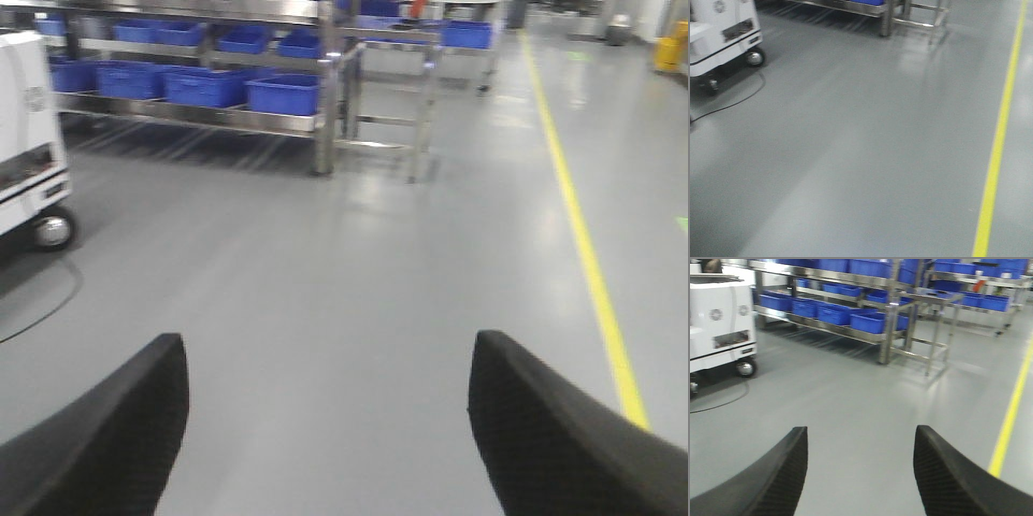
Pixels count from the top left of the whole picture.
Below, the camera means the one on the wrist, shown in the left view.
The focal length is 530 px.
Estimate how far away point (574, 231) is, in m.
2.385
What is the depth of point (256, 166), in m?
2.963
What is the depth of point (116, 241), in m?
2.188
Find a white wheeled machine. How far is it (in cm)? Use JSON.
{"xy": [27, 138], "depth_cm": 183.0}
